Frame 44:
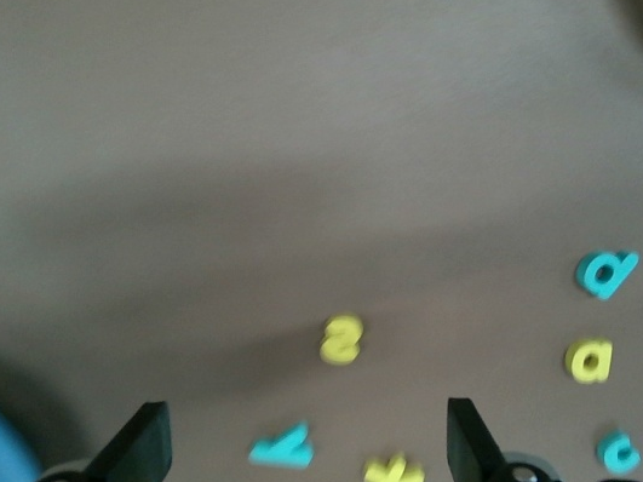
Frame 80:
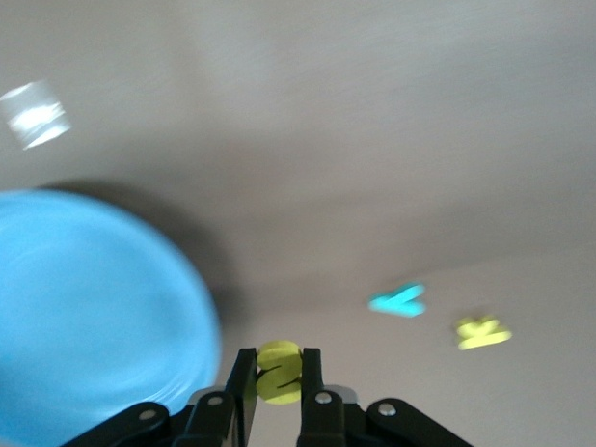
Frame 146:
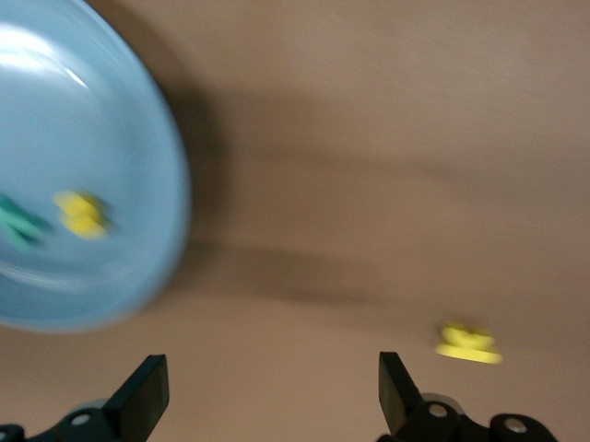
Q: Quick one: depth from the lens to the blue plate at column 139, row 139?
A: 7.3 inches
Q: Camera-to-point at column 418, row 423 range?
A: 3.9 inches
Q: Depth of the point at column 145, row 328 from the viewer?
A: 9.6 inches
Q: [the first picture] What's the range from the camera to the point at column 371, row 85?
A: 9.3 inches
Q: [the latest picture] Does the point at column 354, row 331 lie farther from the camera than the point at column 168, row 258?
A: yep
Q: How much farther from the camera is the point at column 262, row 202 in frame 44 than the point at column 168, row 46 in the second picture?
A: 1.5 inches
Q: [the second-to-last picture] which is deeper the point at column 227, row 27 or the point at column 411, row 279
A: the point at column 411, row 279
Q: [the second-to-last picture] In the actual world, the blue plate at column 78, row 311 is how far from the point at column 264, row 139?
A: 6.7 inches
